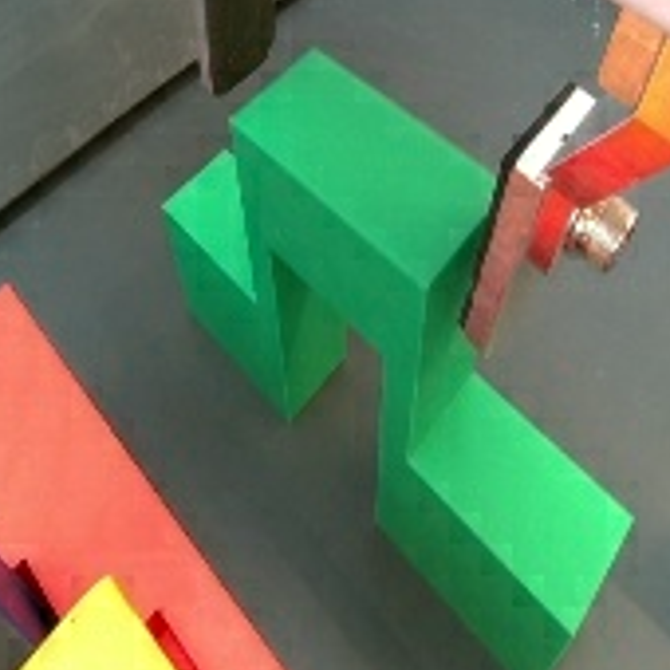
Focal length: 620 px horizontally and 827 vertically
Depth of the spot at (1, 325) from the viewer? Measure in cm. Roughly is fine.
18
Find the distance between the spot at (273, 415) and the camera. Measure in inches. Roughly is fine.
9
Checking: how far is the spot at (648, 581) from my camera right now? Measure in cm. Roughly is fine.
20
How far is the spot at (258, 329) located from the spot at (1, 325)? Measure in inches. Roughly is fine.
3
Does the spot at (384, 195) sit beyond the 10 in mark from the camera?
No
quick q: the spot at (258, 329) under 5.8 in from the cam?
No
